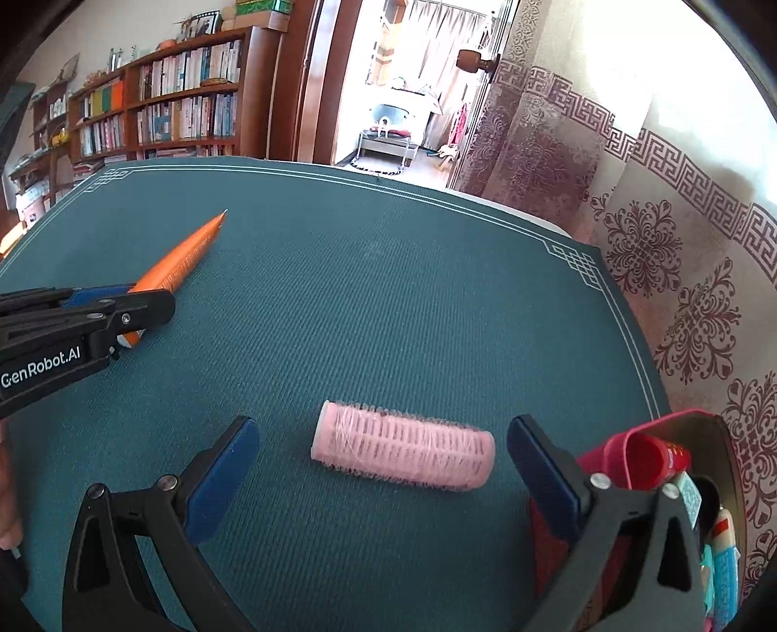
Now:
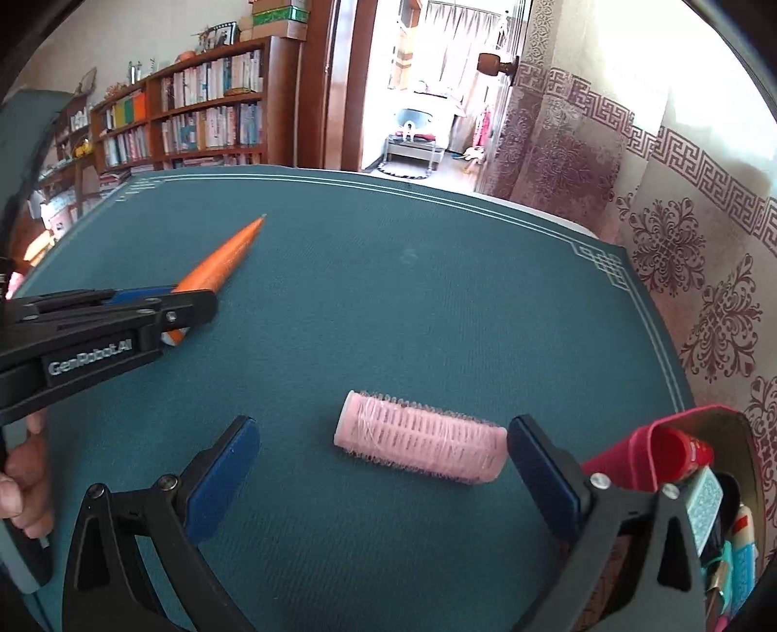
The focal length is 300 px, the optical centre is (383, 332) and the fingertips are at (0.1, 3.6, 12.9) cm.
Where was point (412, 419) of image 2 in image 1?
[392, 428]
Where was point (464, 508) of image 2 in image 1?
[451, 517]
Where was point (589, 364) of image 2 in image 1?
[565, 365]
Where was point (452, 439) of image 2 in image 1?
[437, 447]
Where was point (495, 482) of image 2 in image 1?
[483, 487]
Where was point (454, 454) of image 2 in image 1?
[440, 463]
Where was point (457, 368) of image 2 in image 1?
[434, 370]
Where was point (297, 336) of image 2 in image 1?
[261, 338]
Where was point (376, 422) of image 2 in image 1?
[355, 433]
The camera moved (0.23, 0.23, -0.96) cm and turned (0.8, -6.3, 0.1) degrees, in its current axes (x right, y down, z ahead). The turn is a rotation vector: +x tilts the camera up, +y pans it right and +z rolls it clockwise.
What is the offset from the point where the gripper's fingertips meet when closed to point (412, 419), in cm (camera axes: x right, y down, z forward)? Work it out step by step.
Match in image 1: (392, 428)
Lens distortion: small
Corrected for the turn = (392, 428) rotated by (-0.8, 6.3, -0.1) degrees = (426, 434)
Disparity in y = 434 - 419 = 15 px
Pixels from centre = 434 - 332 = 102 px
Depth = (focal length × move down - pixels from centre × move ahead) / disparity = (300 × 0.23 - 102 × (-0.96)) / 15 = (69 - (-97.92)) / 15 = 166.92 / 15 = 11.1 cm
Right of the camera = (x - centre x) × depth / focal length = (412 - 383) × 11.1 / 300 = 1.1 cm
Down from the camera = (y - centre y) × depth / focal length = (419 - 332) × 11.1 / 300 = 3.2 cm
Offset = (right, down, depth) - fingertips = (1.1, 3.2, 11.1) - (0.1, 3.6, 12.9) = (1.0, -0.4, -1.8) cm
Would closing now pinch that exact spot? yes
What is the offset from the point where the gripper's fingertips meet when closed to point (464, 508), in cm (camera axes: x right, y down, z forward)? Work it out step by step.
Match in image 1: (451, 517)
Lens distortion: too large to triangulate
Depth by eye ≈ 11.3 cm
Right of the camera ≈ 3.6 cm
Down from the camera ≈ 7.8 cm
Offset = (right, down, depth) - fingertips = (3.6, 7.8, 11.3) - (0.1, 3.6, 12.9) = (3.5, 4.2, -1.6) cm
Would closing now pinch that exact spot? no
